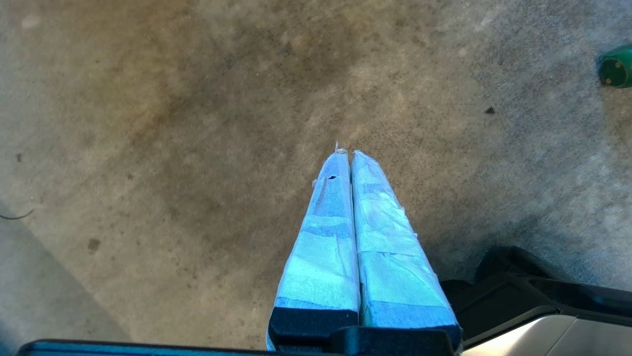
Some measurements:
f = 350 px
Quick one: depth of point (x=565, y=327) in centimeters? 31.0 centimetres
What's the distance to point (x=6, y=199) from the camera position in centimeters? 55.1 centimetres
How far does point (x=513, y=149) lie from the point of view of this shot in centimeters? 52.6 centimetres
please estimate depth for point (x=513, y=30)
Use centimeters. 48.8 centimetres
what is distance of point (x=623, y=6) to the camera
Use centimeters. 48.0 centimetres
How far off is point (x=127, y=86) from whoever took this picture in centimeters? 50.9 centimetres
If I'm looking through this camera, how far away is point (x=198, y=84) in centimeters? 50.8 centimetres
